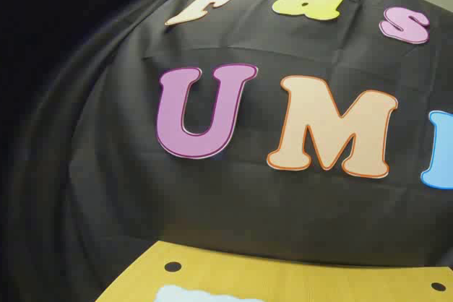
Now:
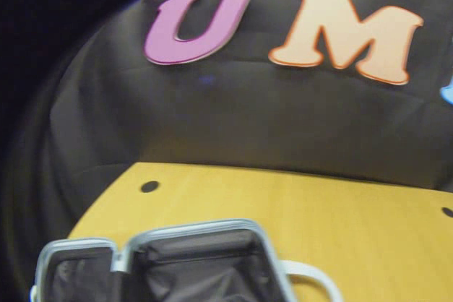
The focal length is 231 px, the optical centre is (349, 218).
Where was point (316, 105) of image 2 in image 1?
[310, 203]
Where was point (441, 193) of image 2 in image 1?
[431, 269]
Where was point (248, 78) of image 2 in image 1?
[250, 175]
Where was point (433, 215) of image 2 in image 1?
[422, 290]
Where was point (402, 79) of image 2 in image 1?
[384, 172]
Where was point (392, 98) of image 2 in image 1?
[376, 190]
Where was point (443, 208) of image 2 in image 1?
[432, 283]
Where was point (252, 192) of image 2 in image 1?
[260, 279]
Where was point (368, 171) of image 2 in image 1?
[361, 256]
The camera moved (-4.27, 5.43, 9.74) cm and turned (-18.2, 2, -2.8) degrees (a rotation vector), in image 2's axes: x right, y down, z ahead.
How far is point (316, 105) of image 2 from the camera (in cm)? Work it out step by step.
Match in image 1: (310, 203)
Lens distortion: too large to triangulate
Depth ≈ 48.2 cm
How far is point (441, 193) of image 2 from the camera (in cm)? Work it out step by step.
Match in image 1: (431, 269)
Lens distortion: too large to triangulate
Depth ≈ 75.9 cm
